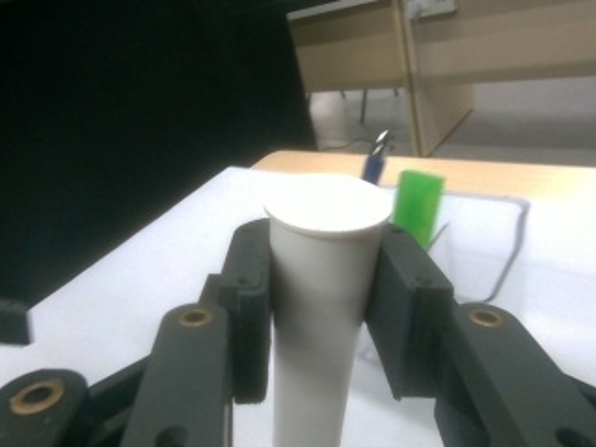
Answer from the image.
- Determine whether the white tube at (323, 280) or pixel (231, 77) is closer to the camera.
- the white tube at (323, 280)
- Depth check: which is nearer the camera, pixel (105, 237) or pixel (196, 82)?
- pixel (105, 237)
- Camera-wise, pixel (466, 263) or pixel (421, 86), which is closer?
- pixel (466, 263)
